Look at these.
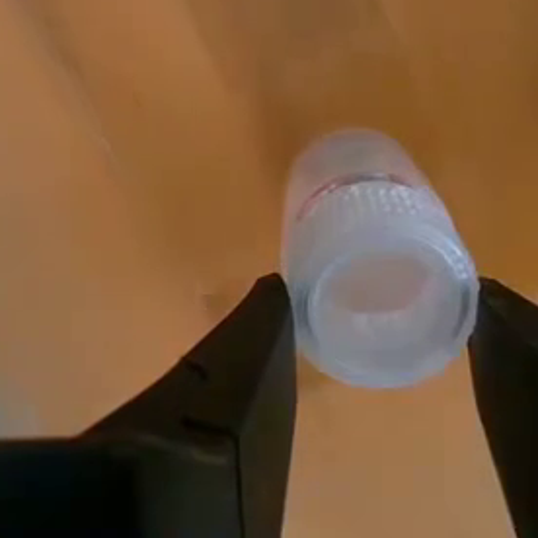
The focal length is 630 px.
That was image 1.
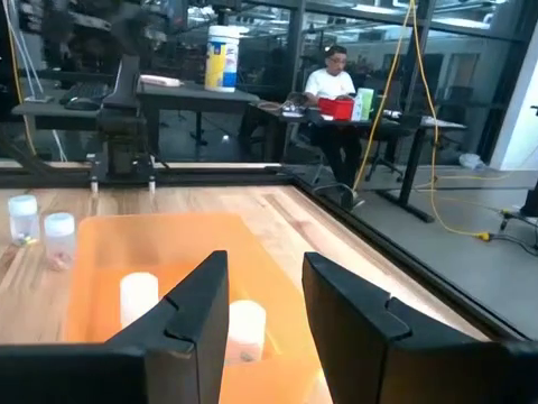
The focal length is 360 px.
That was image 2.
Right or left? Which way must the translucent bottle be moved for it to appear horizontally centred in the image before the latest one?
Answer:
left
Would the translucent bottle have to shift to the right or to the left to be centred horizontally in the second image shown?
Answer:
right
